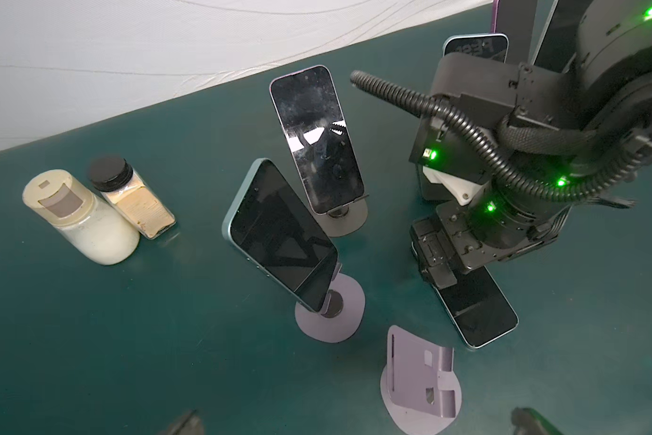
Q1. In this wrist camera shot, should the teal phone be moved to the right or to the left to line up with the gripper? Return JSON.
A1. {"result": "right"}

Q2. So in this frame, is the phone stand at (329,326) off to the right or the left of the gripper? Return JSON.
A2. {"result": "left"}

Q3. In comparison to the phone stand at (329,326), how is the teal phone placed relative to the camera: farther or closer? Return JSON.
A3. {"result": "closer"}

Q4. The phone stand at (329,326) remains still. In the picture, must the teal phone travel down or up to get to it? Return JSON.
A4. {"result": "down"}

